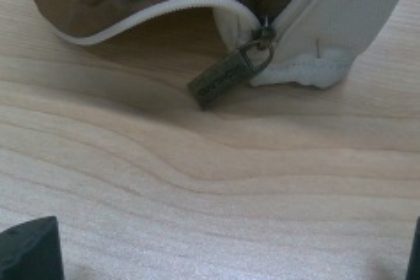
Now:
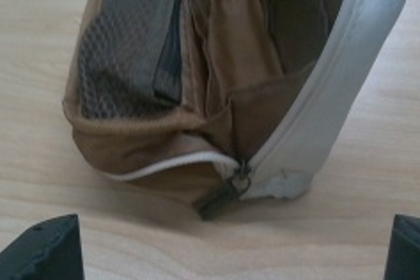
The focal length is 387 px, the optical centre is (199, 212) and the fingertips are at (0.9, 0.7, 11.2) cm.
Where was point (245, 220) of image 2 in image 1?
[258, 113]
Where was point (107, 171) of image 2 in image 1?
[72, 33]
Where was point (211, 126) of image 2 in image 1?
out of view
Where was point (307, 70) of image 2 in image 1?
out of view
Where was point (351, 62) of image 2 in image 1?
out of view
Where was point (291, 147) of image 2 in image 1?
[332, 7]
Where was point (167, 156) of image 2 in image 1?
[154, 1]
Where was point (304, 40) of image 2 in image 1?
out of view
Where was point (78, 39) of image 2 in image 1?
out of view
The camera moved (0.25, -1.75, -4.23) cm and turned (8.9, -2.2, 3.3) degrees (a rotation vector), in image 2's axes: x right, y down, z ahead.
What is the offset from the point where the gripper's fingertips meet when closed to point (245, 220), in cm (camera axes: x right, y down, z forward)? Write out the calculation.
In image 1: (258, 113)
Lens distortion: small
Corrected for the turn = (258, 113) rotated by (-8.9, 2.2, -3.3) degrees = (267, 171)
Disparity in y = 171 - 220 = -49 px
Pixels from centre = 171 - 212 = -41 px
Depth = (focal length * move down - pixels from centre * move ahead) / disparity = (387 * (-1.75) - (-41) * (-4.23)) / (-49) = (-677.25 - 173.43) / (-49) = -850.68 / (-49) = 17.4 cm
Right of the camera = (x - centre x) * depth / focal length = (245 - 199) * 17.4 / 387 = 2.1 cm
Down from the camera = (y - centre y) * depth / focal length = (220 - 212) * 17.4 / 387 = 0.4 cm
From the fingertips = (right, down, depth) - fingertips = (2.1, 0.4, 17.4) - (0.9, 0.7, 11.2) = (1.2, -0.3, 6.2) cm
Is that point where the fingertips would close? no
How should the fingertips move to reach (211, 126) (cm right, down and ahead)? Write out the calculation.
In image 1: out of view, so can't triangulate
Depth ~ 14.6 cm
Right of the camera = (x - centre x) * depth / focal length = (211 - 199) * 14.6 / 387 = 0.5 cm
Down from the camera = (y - centre y) * depth / focal length = (126 - 212) * 14.6 / 387 = -3.2 cm
From the fingertips = (right, down, depth) - fingertips = (0.5, -3.2, 14.6) - (0.9, 0.7, 11.2) = (-0.4, -3.9, 3.4) cm
Is that point where the fingertips would close? no
